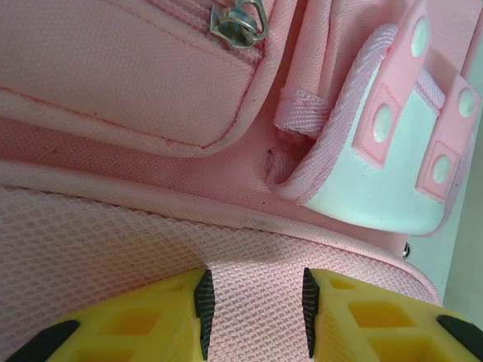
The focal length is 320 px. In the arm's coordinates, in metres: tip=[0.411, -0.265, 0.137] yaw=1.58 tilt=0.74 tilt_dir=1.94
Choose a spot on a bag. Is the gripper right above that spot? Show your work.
Bag: pixel (145, 166)
Where the gripper would land: (246, 278)
Error right in the image ≈ -0.021 m
Error up in the image ≈ 0.035 m
Image right, in the arm's axes = (cos(yaw), sin(yaw)) = (cos(1.58), sin(1.58)) = (-0.009, 1.000)
Image up, in the arm's axes = (-sin(yaw), cos(yaw)) = (-1.000, -0.009)
Move = error right * image right + error up * image up = -0.021 * (-0.009, 1.000) + 0.035 * (-1.000, -0.009) = (-0.035, -0.021) m
New position = tip + move = (0.411, -0.265) + (-0.035, -0.021) = (0.376, -0.286) m
Length of the move = sqrt((-0.035)^2 + (-0.021)^2) = 0.041 m
Lined up (within 0.02 m)? 0.041 >= 0.02, so no
